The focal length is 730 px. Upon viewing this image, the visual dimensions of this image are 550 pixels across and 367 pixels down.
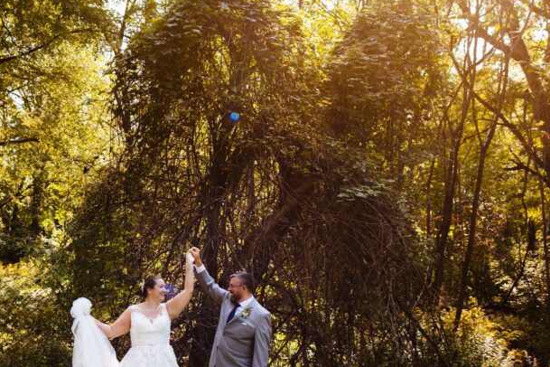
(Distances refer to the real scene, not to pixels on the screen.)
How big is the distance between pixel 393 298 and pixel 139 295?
315cm

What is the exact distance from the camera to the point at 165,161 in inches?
379

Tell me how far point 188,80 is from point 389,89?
264cm

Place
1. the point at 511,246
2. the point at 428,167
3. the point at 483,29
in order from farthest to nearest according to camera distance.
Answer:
the point at 511,246
the point at 483,29
the point at 428,167

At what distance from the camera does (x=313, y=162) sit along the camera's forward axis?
930cm

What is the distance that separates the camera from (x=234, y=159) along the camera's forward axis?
9.49 meters

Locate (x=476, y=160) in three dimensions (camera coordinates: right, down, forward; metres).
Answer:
(5.44, -0.61, 20.66)

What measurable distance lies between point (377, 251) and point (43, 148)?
8.61m

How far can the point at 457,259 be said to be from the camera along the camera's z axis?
1819cm

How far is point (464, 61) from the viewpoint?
13537 mm

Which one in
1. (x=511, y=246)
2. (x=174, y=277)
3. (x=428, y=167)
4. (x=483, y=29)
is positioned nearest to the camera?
(x=174, y=277)

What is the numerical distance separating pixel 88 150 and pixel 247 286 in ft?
28.5

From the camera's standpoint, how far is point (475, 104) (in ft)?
57.7

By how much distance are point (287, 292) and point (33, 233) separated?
18.2 m

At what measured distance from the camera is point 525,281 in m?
17.8

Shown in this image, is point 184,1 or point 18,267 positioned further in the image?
point 18,267

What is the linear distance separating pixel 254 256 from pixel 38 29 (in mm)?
7200

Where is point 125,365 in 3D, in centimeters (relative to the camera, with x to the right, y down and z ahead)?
(-141, 172, 679)

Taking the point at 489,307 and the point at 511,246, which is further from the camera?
the point at 511,246

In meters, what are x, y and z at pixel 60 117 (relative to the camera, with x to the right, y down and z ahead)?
(-4.43, -1.36, 14.87)

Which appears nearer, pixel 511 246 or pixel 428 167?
pixel 428 167

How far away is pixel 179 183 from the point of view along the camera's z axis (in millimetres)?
9558

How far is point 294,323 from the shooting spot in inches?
362
